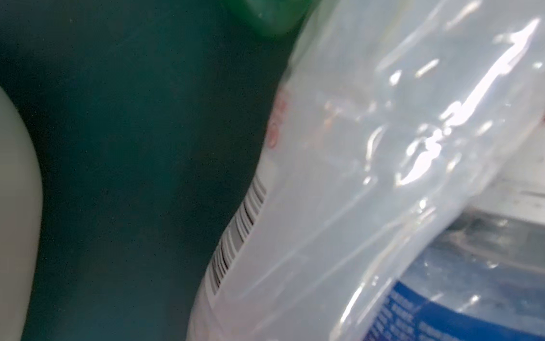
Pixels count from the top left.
From where the picture was taken, the surface at (48,38) is about 12 cm away.
The surface at (106,159) sits 13 cm from the camera.
Of the surface at (154,317) and the surface at (364,156), the one in front from the camera's view is the surface at (364,156).
Straight-line distance, the surface at (175,320) to the surface at (383,165): 12 cm.
